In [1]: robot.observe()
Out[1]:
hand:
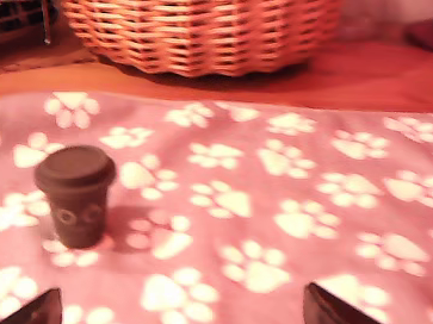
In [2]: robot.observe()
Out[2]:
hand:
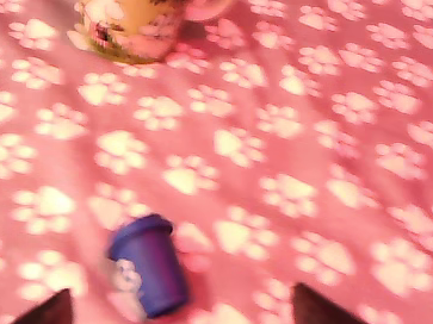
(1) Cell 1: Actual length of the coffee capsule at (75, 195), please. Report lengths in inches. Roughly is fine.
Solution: I'd say 2 in.
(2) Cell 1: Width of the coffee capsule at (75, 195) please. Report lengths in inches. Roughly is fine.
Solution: Approximately 1 in.
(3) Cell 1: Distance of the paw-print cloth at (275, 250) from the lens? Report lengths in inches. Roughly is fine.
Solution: 10 in, roughly.
